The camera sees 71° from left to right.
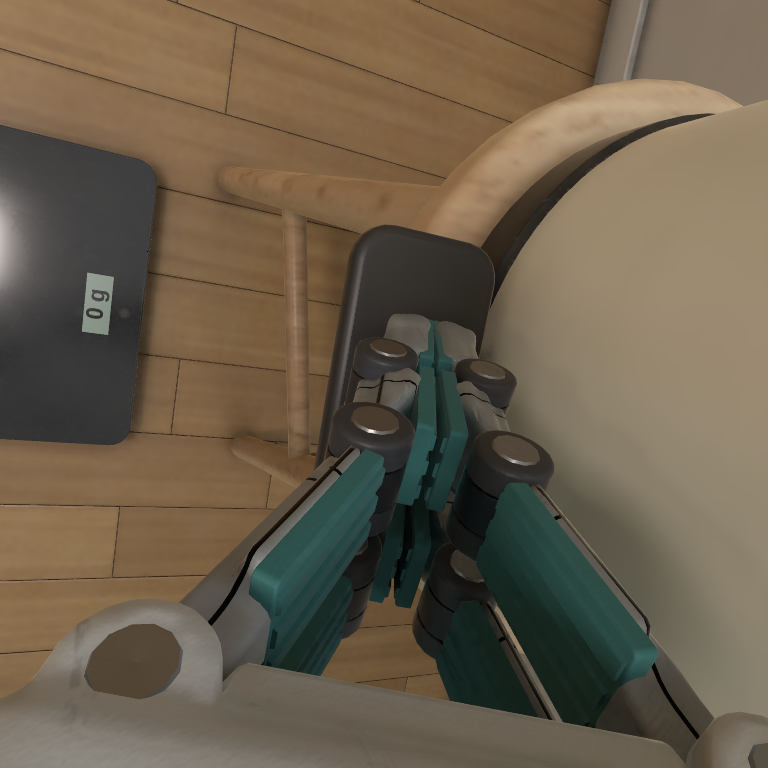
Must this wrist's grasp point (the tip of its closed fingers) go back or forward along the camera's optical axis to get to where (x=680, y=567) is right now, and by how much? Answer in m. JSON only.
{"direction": "back", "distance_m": 0.037}

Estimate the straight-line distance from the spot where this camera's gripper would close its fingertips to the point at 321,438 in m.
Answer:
0.037

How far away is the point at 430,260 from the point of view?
0.167 metres

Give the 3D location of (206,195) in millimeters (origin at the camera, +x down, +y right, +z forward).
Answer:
(-206, -194, 583)

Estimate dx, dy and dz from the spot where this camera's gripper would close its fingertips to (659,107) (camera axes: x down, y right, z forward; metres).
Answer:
(-0.130, 0.111, 0.083)

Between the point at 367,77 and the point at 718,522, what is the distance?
64.6 centimetres

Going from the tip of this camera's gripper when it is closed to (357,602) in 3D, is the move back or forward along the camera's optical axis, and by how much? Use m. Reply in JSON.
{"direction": "back", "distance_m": 0.043}

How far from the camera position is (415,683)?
32.60 inches

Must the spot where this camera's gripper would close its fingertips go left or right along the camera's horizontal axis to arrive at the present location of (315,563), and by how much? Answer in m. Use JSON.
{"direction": "left", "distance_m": 0.017}

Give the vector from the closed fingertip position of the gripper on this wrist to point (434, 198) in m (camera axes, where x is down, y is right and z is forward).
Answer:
(-0.087, 0.013, 0.073)

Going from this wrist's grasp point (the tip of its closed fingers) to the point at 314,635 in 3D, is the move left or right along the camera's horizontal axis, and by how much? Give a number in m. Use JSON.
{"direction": "left", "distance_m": 0.020}

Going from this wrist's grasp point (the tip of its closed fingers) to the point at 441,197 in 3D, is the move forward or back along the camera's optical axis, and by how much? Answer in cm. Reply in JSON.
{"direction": "forward", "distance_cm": 6.7}

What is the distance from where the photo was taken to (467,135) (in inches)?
26.60

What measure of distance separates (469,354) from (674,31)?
2.319 ft

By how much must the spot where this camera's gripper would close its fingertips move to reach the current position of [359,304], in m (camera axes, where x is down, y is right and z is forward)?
(-0.034, -0.016, 0.014)

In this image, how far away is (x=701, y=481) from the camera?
10.8cm

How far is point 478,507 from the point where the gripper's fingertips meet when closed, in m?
0.057

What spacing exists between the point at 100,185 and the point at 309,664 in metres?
0.568

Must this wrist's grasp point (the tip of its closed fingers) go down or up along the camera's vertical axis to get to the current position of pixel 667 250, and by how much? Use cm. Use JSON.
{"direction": "up", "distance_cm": 4.3}

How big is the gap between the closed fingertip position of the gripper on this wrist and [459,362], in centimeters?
2.8
